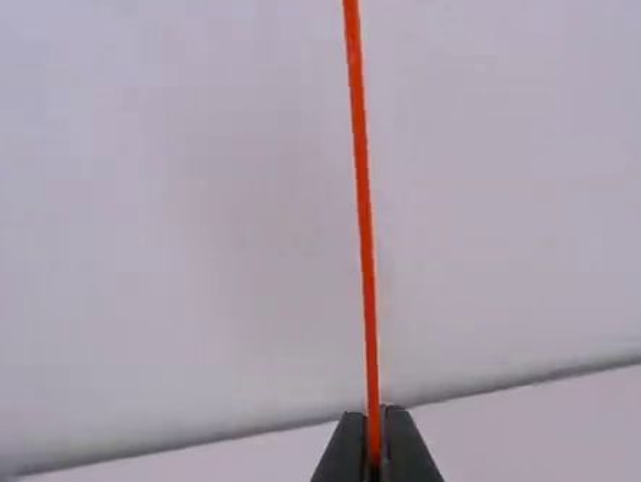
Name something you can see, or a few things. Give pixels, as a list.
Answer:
- single red cable tie [358, 167]

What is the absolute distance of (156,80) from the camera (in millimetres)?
316

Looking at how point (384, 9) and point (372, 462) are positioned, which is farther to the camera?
point (384, 9)

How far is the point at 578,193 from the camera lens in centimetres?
44.6

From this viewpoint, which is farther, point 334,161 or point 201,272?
point 201,272

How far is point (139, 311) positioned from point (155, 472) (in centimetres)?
16.4

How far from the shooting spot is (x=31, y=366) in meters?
0.435

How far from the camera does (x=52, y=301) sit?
401 millimetres

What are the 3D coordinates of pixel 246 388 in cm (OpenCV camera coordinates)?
(-6.4, 13.1, 51.2)

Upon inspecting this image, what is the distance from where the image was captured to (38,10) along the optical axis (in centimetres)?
28.3

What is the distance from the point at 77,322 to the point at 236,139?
7.16 inches

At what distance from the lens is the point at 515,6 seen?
33.0cm

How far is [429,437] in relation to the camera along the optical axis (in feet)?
1.784

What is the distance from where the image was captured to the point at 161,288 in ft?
1.358

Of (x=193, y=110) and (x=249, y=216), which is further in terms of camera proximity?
(x=249, y=216)

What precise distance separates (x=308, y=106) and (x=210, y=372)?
9.93 inches

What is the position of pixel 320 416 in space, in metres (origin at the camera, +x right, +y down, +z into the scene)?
(0.001, 0.173, 0.566)

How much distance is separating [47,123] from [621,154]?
0.402m
